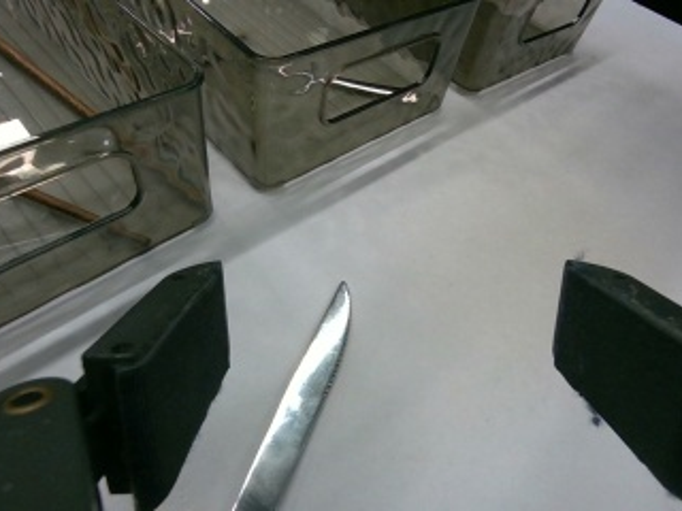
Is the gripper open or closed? The gripper is open.
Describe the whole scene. A silver knife blade lies on a white surface between two black gripper jaws. Behind it is a row of see-through, smoky-tinted bins with cut-out handles. The bin on the left holds a thin brown stick.
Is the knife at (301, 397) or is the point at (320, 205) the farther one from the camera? The point at (320, 205)
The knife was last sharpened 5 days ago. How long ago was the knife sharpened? 5 days ago
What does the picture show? A metal knife on a white surface between two dark gripper jaws, with translucent bins behind it.
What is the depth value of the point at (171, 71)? 18.7 centimetres
